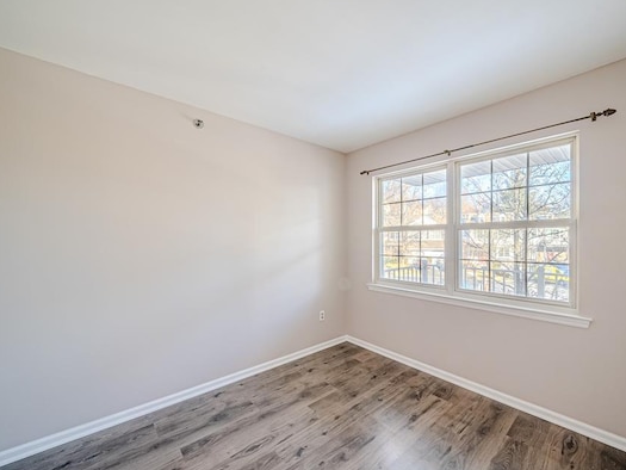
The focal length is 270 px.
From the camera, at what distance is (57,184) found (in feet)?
6.41

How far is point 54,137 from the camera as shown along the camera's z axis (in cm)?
195

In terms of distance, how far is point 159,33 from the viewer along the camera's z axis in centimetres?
166

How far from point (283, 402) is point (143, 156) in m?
2.29

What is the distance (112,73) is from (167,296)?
1.70 m

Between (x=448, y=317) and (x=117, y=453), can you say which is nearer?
(x=117, y=453)

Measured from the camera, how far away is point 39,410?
1875mm

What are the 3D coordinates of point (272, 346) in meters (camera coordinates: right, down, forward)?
(-0.42, 1.21, 2.95)

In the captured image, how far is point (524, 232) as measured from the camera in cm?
215

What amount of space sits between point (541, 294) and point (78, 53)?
12.1ft

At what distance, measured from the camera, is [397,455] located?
1676mm

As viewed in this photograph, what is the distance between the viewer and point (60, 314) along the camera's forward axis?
1946 millimetres

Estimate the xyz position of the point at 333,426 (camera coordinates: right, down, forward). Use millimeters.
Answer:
(161, 1405, 1967)

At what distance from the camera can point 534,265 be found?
2.09 metres

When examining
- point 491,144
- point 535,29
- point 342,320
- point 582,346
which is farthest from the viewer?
point 342,320

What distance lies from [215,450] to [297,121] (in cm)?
276

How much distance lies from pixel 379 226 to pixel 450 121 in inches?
54.1

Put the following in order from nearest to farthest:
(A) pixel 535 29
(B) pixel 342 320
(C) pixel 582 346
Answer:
(A) pixel 535 29 → (C) pixel 582 346 → (B) pixel 342 320

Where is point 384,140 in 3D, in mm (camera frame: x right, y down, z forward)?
(873, -1124, 3224)

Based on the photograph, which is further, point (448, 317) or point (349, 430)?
point (448, 317)

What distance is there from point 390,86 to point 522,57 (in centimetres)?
85

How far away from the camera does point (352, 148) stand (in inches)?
140
